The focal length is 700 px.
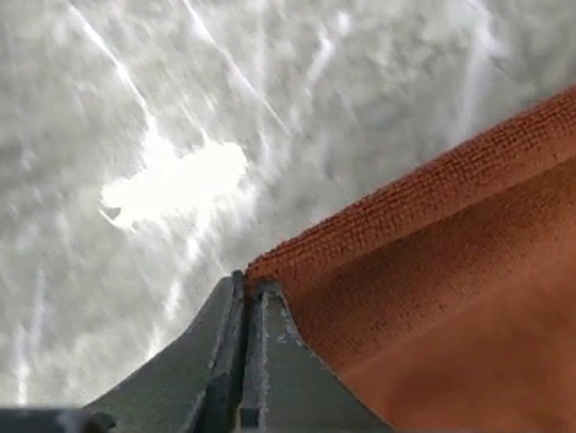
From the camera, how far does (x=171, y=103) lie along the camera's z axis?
0.806 ft

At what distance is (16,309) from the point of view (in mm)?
250

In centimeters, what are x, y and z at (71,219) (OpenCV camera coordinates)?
(-7.8, 0.1, 24.8)

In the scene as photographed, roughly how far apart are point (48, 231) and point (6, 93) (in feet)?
0.168

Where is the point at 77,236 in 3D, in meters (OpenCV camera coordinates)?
(-0.076, 0.007, 0.249)

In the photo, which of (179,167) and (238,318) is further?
(179,167)

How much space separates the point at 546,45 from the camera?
246mm

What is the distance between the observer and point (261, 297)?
132 millimetres

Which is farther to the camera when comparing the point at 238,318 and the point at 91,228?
the point at 91,228

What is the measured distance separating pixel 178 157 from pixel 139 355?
7.3cm

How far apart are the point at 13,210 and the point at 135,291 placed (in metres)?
0.053

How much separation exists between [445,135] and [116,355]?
14.3cm

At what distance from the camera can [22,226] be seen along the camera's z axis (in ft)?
0.814

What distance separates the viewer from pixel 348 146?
247 mm

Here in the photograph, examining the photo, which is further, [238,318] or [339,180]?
[339,180]

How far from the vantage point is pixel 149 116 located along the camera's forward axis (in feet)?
0.807

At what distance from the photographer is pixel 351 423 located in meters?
0.078

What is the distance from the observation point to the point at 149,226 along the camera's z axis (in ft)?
0.815

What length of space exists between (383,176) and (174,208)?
0.075 metres

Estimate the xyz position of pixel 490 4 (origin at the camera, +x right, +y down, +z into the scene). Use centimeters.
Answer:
(7.1, -7.5, 24.5)
